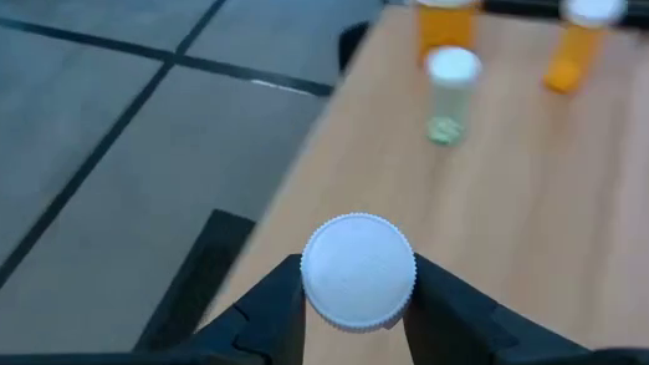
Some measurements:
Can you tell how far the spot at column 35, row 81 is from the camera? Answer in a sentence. Judging by eye, the spot at column 35, row 81 is 2.04 m from the camera.
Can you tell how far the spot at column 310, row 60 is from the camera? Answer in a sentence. Judging by eye, the spot at column 310, row 60 is 1.79 m from the camera.
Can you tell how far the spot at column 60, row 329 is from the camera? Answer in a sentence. Judging by eye, the spot at column 60, row 329 is 1.28 m from the camera.
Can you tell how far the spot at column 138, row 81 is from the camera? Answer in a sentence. Judging by eye, the spot at column 138, row 81 is 1.90 m from the camera.
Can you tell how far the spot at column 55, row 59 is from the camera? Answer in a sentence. Judging by eye, the spot at column 55, row 59 is 2.12 m from the camera.
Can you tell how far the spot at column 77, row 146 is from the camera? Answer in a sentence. Judging by eye, the spot at column 77, row 146 is 1.73 m from the camera.
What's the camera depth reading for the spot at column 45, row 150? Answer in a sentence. The depth at the spot at column 45, row 150 is 1.75 m.
